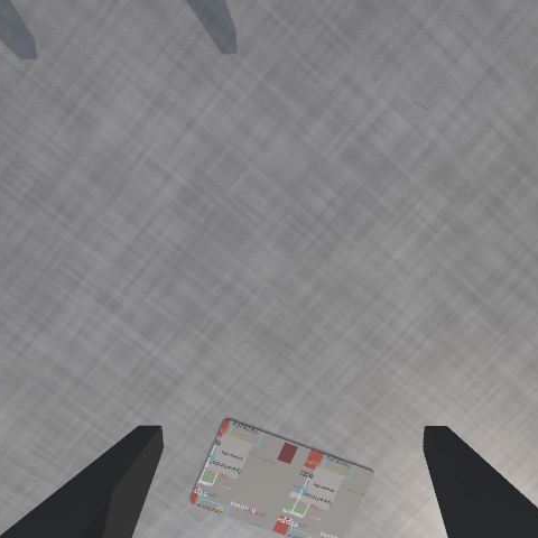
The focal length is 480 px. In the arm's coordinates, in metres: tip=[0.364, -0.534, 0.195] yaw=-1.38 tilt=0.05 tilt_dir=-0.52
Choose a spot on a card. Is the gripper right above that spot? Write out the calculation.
Card: pixel (279, 484)
Where the gripper would land: (292, 316)
Error right in the image ≈ -0.007 m
Error up in the image ≈ -0.094 m
Image right, in the arm's axes = (cos(yaw), sin(yaw)) = (cos(-1.38), sin(-1.38)) = (0.190, -0.982)
Image up, in the arm's axes = (-sin(yaw), cos(yaw)) = (0.982, 0.190)
Move = error right × image right + error up × image up = -0.007 × (0.190, -0.982) + (-0.094) × (0.982, 0.190) = (-0.094, -0.011) m
Goal = tip + move = (0.364, -0.534) + (-0.094, -0.011) = (0.270, -0.545) m
Distance to move = √((-0.094)² + (-0.011)²) = 0.095 m
Lined up (within 0.02 m)? 0.095 ≥ 0.02, so no
